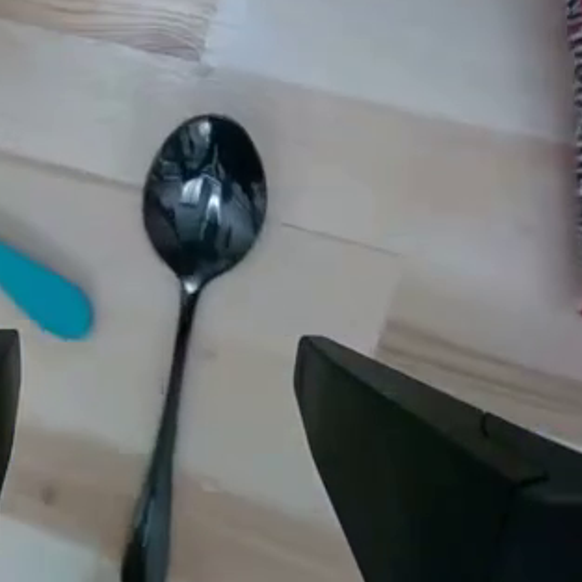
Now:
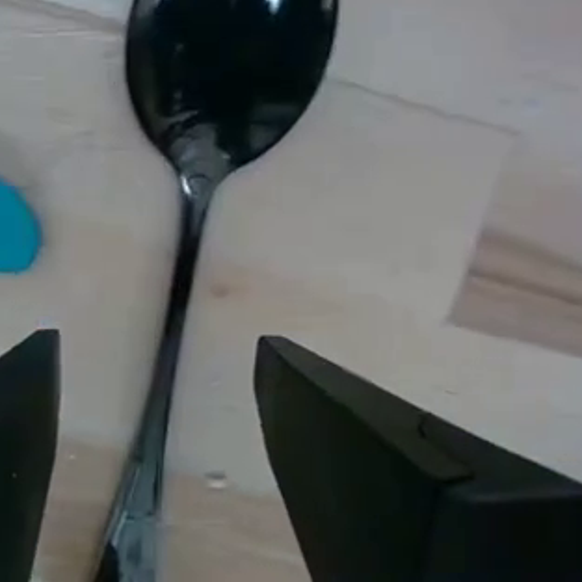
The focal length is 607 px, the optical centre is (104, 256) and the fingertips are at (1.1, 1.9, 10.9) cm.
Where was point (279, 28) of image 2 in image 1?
[229, 199]
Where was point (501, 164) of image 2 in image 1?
[396, 276]
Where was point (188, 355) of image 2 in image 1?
[187, 396]
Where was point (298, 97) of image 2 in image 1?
[248, 236]
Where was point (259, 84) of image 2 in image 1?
[222, 229]
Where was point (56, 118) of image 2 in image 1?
[103, 244]
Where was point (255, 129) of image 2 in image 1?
[224, 253]
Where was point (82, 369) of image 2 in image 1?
[118, 401]
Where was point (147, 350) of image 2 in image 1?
[161, 391]
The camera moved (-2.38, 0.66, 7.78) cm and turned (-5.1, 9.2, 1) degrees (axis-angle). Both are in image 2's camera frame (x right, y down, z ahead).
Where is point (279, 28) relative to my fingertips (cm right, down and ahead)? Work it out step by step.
Same point in image 1: (229, 199)
Lens distortion: small
With the camera's turn undone = (229, 199) rotated by (5.1, -9.2, -1) degrees = (129, 144)
Disparity in x = 129 − 279 = -150 px
Pixels from centre = 129 − 104 = 25 px
Depth = (focal length × move right − pixels from centre × move ahead) ÷ disparity = (607 × (-2.38) − 25 × 7.78) ÷ (-150) = (-1444.66 − 194.5) ÷ (-150) = -1639.16 ÷ (-150) = 10.9 cm
Right of the camera = (x − centre x) × depth ÷ focal length = (279 − 104) × 10.9 ÷ 607 = 3.1 cm
Down from the camera = (y − centre y) × depth ÷ focal length = (28 − 256) × 10.9 ÷ 607 = -4.1 cm
From the fingertips = (right, down, depth) − fingertips = (3.1, -4.1, 10.9) − (1.1, 1.9, 10.9) = (2.0, -6.0, 0.0) cm
Would the fingertips close on that exact spot? no
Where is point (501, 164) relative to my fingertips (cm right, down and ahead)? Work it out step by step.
Same point in image 1: (396, 276)
Lens distortion: small
With the camera's turn undone = (396, 276) rotated by (5.1, -9.2, -1) degrees = (284, 218)
Disparity in x = 284 − 501 = -217 px
Pixels from centre = 284 − 104 = 180 px
Depth = (focal length × move right − pixels from centre × move ahead) ÷ disparity = (607 × (-2.38) − 180 × 7.78) ÷ (-217) = (-1444.66 − 1400.4) ÷ (-217) = -2845.06 ÷ (-217) = 13.1 cm
Right of the camera = (x − centre x) × depth ÷ focal length = (501 − 104) × 13.1 ÷ 607 = 8.6 cm
Down from the camera = (y − centre y) × depth ÷ focal length = (164 − 256) × 13.1 ÷ 607 = -2.0 cm
From the fingertips = (right, down, depth) − fingertips = (8.6, -2.0, 13.1) − (1.1, 1.9, 10.9) = (7.5, -3.9, 2.2) cm
Would the fingertips close on that exact spot? no
